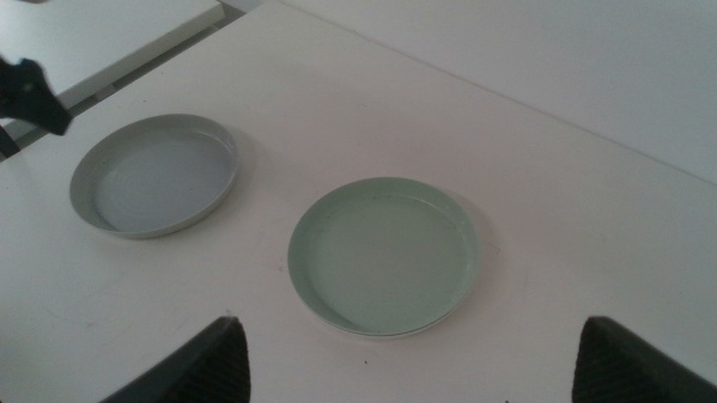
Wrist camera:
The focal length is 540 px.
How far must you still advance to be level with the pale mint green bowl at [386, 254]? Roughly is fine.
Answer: Roughly 0.40 m.
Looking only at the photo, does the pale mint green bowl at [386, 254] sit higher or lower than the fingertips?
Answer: Higher.
